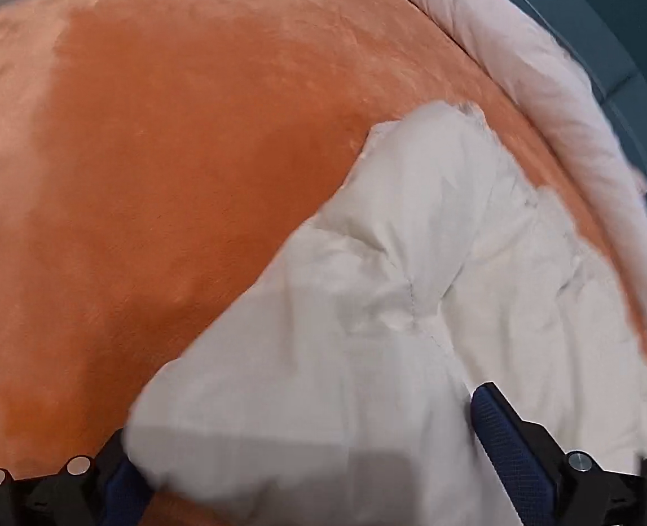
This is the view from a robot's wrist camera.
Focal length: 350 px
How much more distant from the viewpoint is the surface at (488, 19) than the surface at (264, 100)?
45.8 centimeters
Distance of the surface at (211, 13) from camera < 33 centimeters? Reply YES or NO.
YES
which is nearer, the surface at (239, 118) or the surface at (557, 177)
the surface at (239, 118)
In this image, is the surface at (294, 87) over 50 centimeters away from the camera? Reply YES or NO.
NO
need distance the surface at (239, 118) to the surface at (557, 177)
72.7 centimeters
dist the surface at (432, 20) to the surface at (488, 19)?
14.9 centimeters
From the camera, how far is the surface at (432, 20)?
73.1 centimeters
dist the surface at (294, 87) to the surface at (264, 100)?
3.5 centimeters
